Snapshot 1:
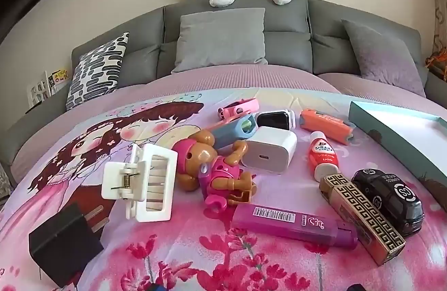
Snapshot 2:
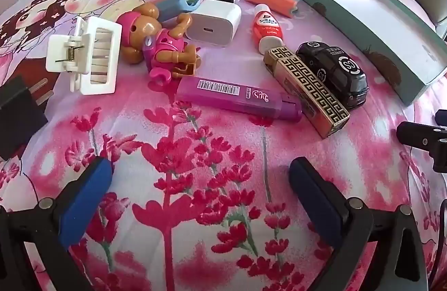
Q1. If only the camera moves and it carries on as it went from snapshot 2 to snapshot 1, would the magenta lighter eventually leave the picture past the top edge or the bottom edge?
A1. The bottom edge.

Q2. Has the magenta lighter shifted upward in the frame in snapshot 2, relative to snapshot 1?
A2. Yes.

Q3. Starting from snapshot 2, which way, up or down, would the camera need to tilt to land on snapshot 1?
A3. Up.

